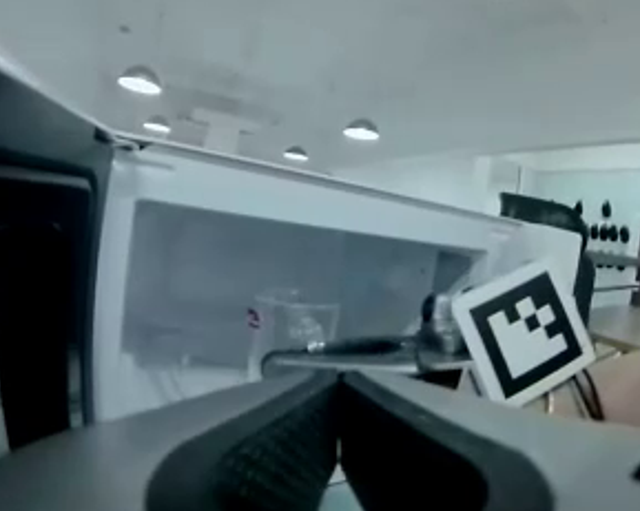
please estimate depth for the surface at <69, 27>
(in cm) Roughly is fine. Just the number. 327
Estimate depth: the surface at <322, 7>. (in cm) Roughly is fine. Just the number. 334
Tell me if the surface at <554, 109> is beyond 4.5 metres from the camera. no
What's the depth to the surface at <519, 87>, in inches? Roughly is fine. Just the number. 133
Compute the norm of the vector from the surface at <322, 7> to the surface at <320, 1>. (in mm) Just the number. 114
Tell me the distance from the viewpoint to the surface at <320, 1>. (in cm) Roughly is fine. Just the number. 322
